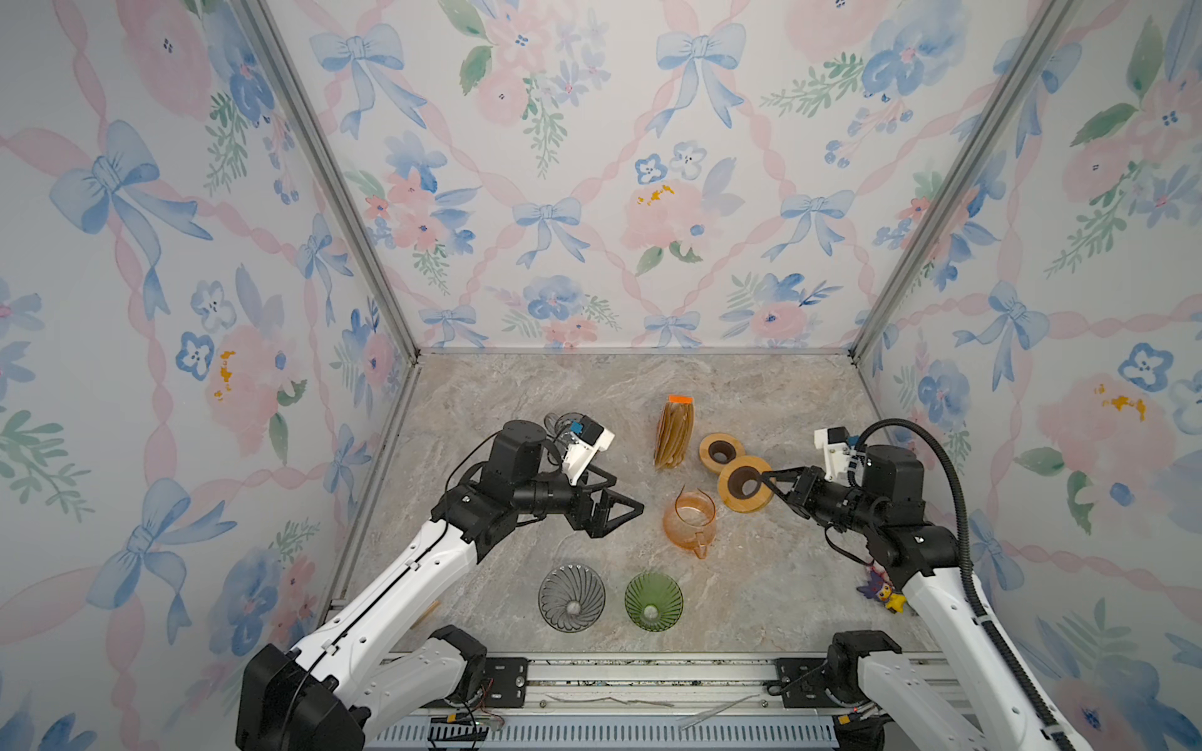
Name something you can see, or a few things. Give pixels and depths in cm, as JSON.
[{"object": "orange glass carafe", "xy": [686, 527], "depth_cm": 95.2}, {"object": "green glass dripper", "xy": [653, 602], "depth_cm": 82.1}, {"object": "aluminium mounting rail", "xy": [516, 687], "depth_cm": 74.8}, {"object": "grey glass dripper", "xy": [573, 597], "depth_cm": 82.3}]
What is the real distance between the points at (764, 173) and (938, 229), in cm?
39.6
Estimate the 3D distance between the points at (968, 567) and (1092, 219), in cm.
56.2
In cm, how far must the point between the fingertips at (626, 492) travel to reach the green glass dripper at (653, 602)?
24.4
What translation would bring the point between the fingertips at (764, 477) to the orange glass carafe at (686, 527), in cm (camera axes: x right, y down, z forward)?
-10.0, 13.0, 17.6
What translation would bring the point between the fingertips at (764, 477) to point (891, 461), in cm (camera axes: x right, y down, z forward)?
9.5, -5.2, -18.9
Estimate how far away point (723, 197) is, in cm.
97.0
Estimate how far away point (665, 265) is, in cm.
109.0
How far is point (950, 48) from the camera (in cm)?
77.0
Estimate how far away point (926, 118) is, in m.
0.851
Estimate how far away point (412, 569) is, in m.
0.482
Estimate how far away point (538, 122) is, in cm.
86.3
